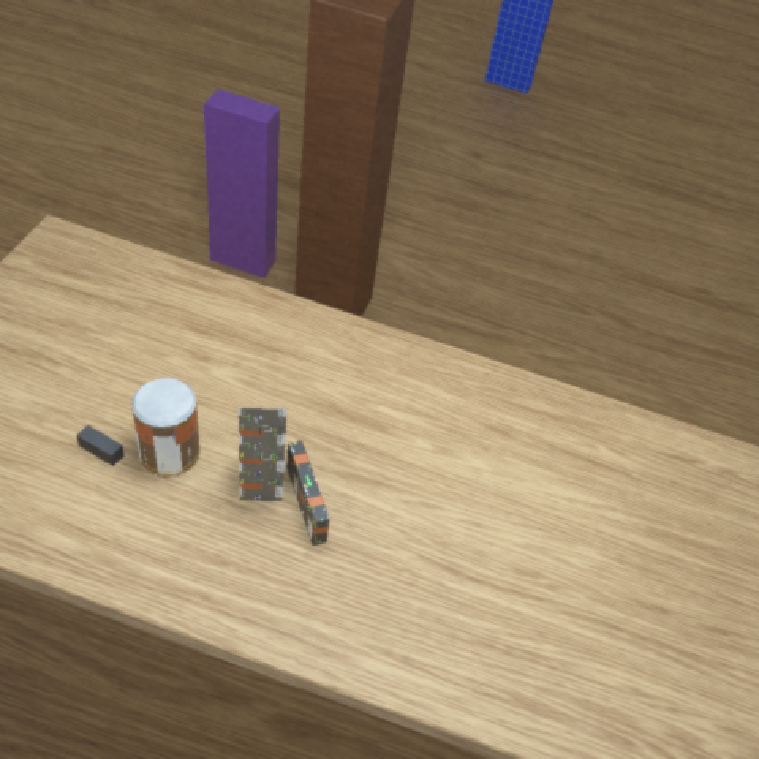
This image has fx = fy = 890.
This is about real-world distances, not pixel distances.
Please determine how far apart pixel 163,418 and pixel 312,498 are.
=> 8 inches
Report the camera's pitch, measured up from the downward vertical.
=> 41 degrees
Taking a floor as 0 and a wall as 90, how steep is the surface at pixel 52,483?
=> 0 degrees
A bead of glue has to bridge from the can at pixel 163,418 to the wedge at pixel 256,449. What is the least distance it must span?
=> 2 inches
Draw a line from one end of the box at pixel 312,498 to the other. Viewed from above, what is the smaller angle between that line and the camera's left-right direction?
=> 71 degrees
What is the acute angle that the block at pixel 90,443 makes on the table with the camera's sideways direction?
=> 31 degrees
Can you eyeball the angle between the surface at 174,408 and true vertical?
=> 89 degrees
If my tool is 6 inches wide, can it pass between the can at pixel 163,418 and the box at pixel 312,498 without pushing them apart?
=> No
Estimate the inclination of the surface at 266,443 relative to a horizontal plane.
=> 90 degrees
